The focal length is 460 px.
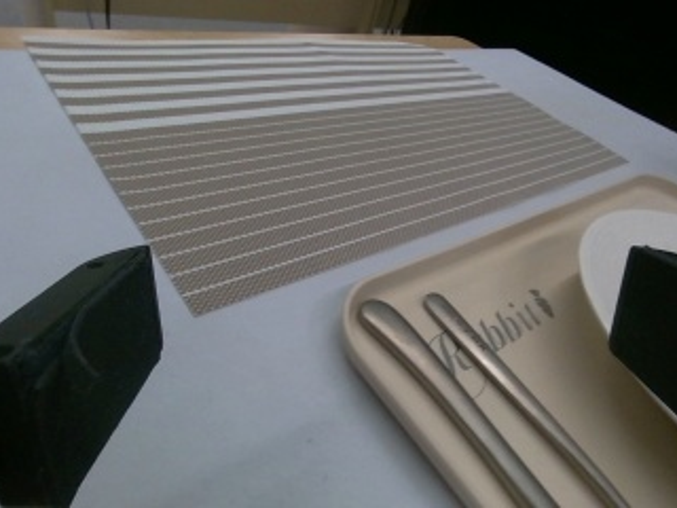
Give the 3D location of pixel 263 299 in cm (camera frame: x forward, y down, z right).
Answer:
(20.8, 2.1, -3.4)

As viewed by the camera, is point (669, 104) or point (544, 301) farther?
point (669, 104)

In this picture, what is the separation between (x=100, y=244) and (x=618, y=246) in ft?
0.904

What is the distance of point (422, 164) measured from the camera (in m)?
0.343

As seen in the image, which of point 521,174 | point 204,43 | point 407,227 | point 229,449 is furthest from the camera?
point 204,43

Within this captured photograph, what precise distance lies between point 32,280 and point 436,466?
0.173 m

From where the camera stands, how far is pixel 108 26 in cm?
134.7

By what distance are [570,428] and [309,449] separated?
0.370 feet

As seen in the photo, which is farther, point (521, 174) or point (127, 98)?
point (521, 174)

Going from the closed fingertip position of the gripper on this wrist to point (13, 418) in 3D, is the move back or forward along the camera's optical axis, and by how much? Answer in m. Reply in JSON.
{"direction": "back", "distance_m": 0.056}

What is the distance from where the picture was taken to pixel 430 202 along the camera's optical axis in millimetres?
305

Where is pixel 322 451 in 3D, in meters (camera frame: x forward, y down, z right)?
(0.163, 0.070, -0.006)

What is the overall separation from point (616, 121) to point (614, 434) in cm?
46.9

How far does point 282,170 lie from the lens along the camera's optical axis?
0.953 feet

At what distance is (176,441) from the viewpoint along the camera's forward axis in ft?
0.501

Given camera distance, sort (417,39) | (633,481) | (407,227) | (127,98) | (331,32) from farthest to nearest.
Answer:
(331,32) > (417,39) > (127,98) > (407,227) > (633,481)

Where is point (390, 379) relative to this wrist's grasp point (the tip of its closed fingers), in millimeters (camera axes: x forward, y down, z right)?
(74, 49, 12)

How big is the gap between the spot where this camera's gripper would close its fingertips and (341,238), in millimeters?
143

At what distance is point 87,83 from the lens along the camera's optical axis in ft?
1.022

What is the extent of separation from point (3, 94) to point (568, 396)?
1.168 ft

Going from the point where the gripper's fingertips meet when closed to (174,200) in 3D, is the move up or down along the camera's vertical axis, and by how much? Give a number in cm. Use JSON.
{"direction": "up", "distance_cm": 3.1}

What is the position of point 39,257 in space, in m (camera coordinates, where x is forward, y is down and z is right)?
(0.194, 0.001, -0.128)

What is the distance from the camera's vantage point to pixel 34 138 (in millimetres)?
253

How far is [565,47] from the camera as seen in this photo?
3.925 feet

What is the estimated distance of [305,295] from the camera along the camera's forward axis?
0.708 feet

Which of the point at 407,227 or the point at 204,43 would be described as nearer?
the point at 407,227

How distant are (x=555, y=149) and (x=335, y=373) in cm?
35.0
